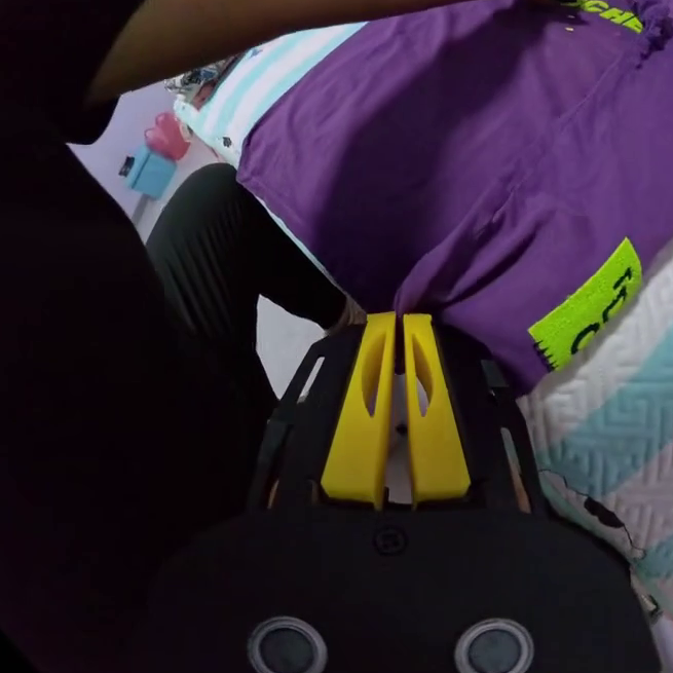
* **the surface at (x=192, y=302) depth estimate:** 0.386 m
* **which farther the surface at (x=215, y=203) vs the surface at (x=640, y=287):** the surface at (x=215, y=203)
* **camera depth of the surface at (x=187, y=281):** 0.392 m
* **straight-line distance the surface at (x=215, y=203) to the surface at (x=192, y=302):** 0.169 m
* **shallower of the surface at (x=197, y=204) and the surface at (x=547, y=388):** the surface at (x=547, y=388)
